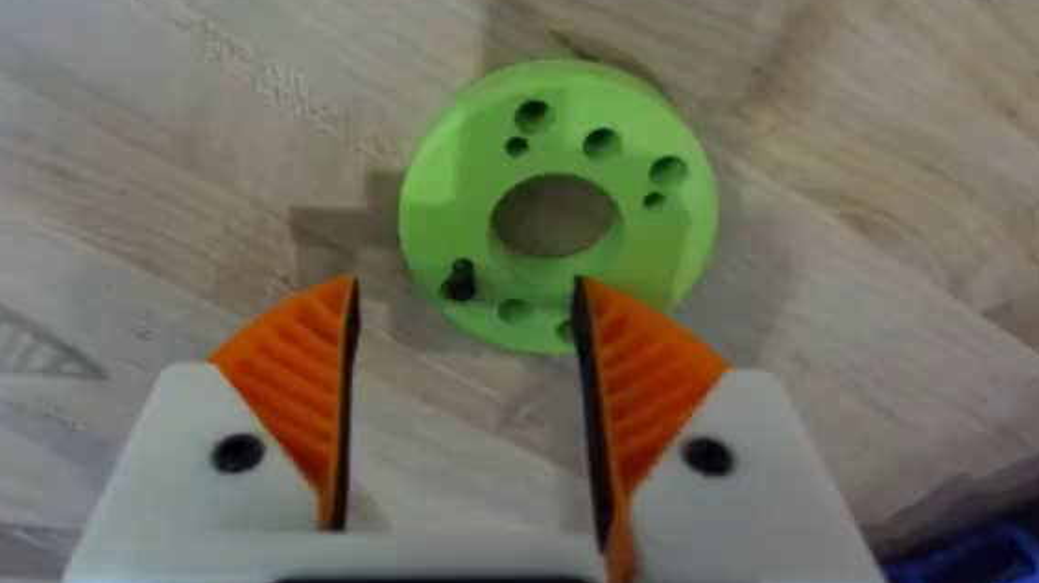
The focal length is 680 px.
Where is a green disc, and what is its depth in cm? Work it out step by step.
Pixel: (556, 117)
Opposite edges: (407, 263), (699, 142)
Span in pixels = sqrt((699 - 407)**2 + (263 - 142)**2) = 316 px
True span ~ 8.6 cm
Distance = focal length * true span / span in pixels = 680 * 8.6 / 316 = 18.5 cm
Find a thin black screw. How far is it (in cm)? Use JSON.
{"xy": [462, 279], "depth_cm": 19.7}
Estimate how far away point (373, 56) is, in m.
0.186
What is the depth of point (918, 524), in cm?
27.8
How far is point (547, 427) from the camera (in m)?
0.259
